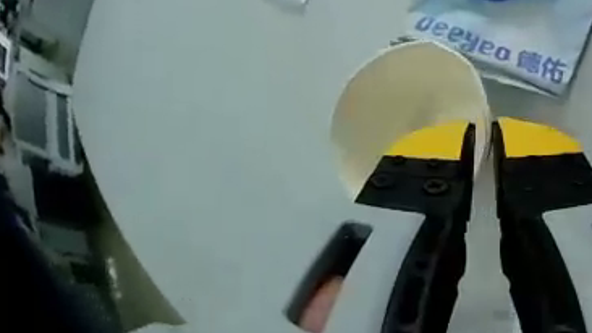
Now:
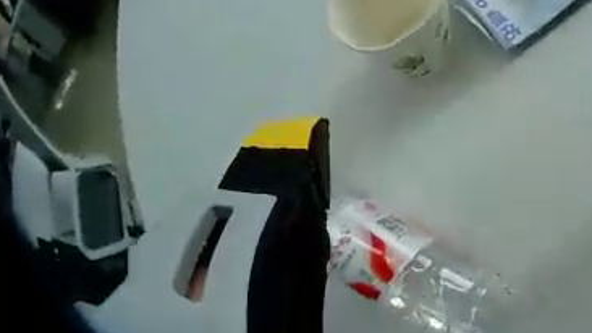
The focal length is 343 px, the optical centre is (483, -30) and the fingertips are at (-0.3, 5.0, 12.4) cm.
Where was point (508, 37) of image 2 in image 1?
[556, 78]
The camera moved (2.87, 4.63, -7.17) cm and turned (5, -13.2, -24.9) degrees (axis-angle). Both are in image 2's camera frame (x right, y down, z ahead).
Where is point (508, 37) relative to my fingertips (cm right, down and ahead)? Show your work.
Match in image 1: (556, 78)
Lens distortion: small
Corrected for the turn = (556, 78) rotated by (-5, 13.2, 24.9) degrees = (580, 160)
Shift in y = 160 - 37 = 123 px
Pixels from centre = 160 - (-30) = 190 px
Depth = (focal length * move down - pixels from centre * move ahead) / shift = (343 * 4.63 - 190 * (-7.17)) / 123 = (1588.09 - (-1362.3)) / 123 = 2950.39 / 123 = 24.0 cm
Right of the camera = (x - centre x) * depth / focal length = (508 - 483) * 24.0 / 343 = 1.7 cm
Down from the camera = (y - centre y) * depth / focal length = (37 - (-30)) * 24.0 / 343 = 4.7 cm
From the fingertips = (right, down, depth) - fingertips = (1.7, 4.7, 24.0) - (-0.3, 5.0, 12.4) = (2.0, -0.3, 11.6) cm
Between the fingers? no
